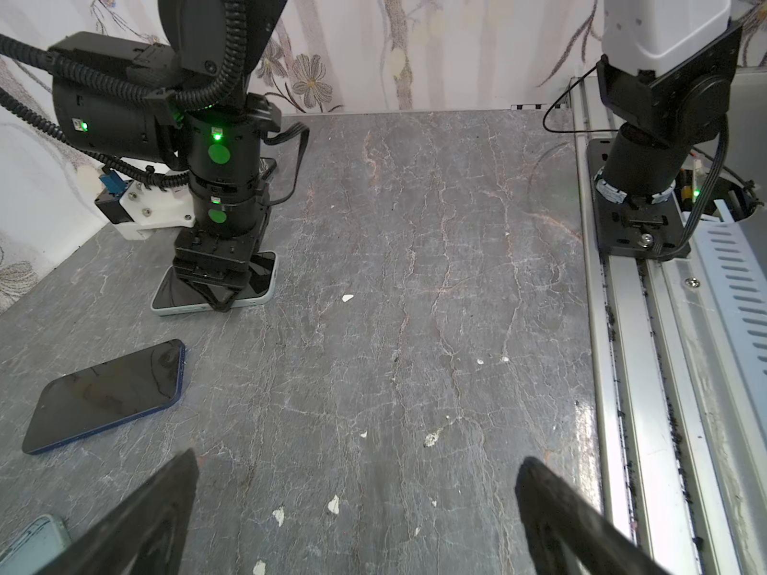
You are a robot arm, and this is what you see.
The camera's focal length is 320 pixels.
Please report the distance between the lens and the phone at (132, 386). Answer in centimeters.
31.9 cm
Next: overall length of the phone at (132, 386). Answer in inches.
5.9 in
